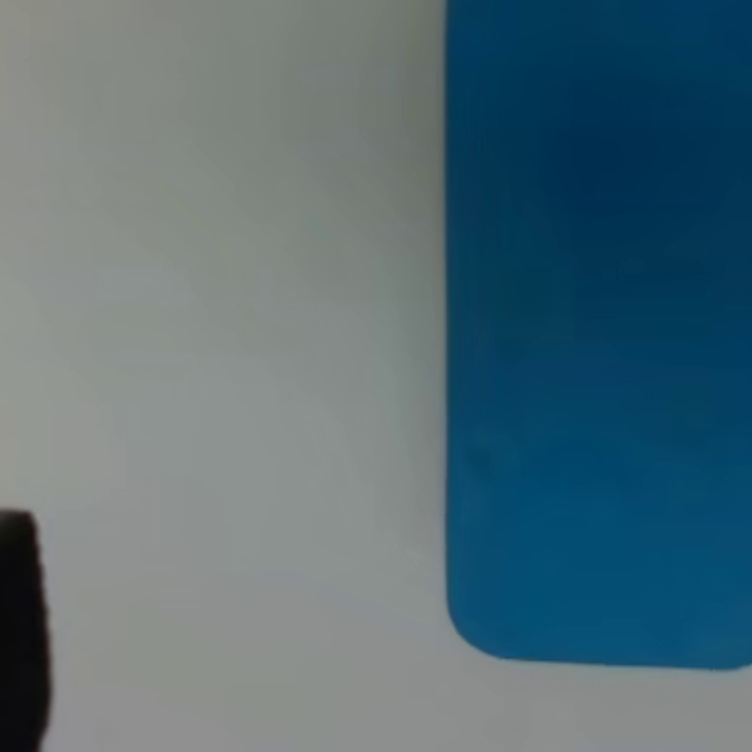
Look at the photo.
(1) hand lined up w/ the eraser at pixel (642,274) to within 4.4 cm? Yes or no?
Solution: yes
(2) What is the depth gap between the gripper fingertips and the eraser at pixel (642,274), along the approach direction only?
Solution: Around 6.2 cm to go.
